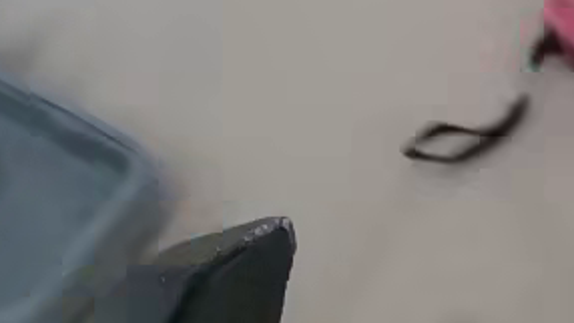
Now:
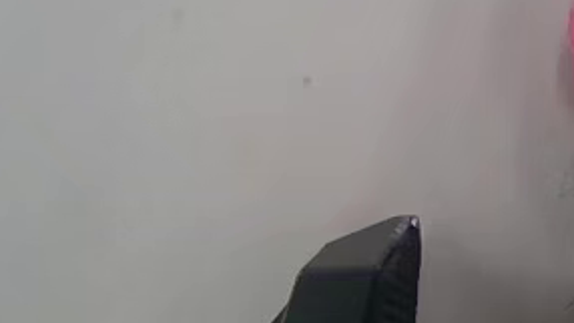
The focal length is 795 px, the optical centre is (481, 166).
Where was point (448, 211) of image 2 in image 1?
[484, 55]
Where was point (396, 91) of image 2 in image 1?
[483, 6]
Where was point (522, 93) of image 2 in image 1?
[534, 23]
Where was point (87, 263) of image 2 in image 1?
[339, 30]
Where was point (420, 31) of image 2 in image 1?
out of view
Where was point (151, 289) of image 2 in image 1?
[360, 46]
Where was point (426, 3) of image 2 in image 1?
out of view
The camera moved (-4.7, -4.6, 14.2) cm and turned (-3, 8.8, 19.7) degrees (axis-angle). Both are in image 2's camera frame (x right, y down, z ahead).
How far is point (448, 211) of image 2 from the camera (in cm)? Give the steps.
Match in image 1: (484, 55)
Lens distortion: small
Without the rotation = (484, 55) rotated by (3, -8.8, -19.7) degrees = (317, 38)
Parallax in y = 38 − 211 = -173 px
Pixels from centre = 38 − 166 = -128 px
Depth = (focal length × move down − pixels from centre × move ahead) ÷ parallax = (795 × (-4.6) − (-128) × 14.2) ÷ (-173) = (-3657 − (-1817.6)) ÷ (-173) = -1839.4 ÷ (-173) = 10.6 cm
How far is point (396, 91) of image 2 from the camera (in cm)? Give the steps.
Match in image 1: (483, 6)
Lens distortion: small
Without the rotation = (483, 6) rotated by (3, -8.8, -19.7) degrees = (298, -10)
Parallax in y = -10 − 91 = -101 px
Pixels from centre = -10 − 166 = -176 px
Depth = (focal length × move down − pixels from centre × move ahead) ÷ parallax = (795 × (-4.6) − (-176) × 14.2) ÷ (-101) = (-3657 − (-2499.2)) ÷ (-101) = -1157.8 ÷ (-101) = 11.5 cm
